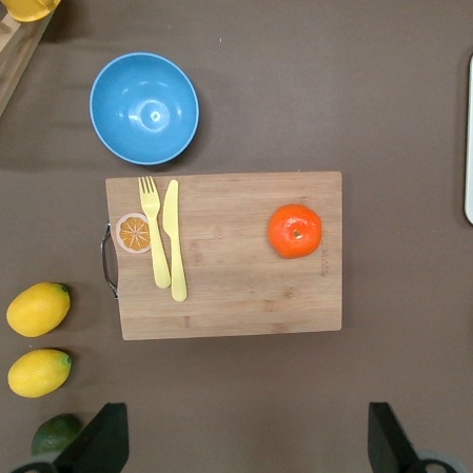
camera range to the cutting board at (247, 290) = 61 cm
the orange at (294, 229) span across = 7 cm
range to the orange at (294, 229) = 54 cm
